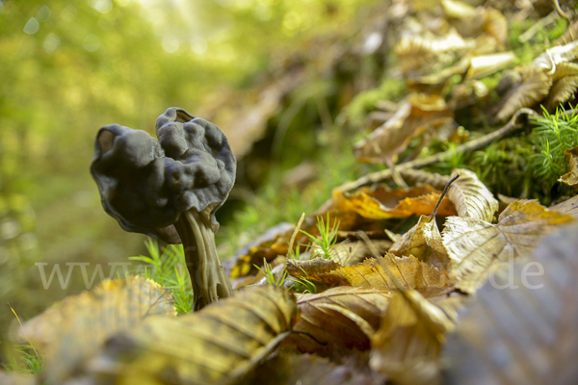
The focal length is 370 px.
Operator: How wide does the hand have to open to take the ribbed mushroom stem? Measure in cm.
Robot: 0.9 cm
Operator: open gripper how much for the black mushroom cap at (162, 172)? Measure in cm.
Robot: 3.7 cm
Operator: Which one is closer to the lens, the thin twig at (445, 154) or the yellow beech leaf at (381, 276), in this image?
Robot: the yellow beech leaf
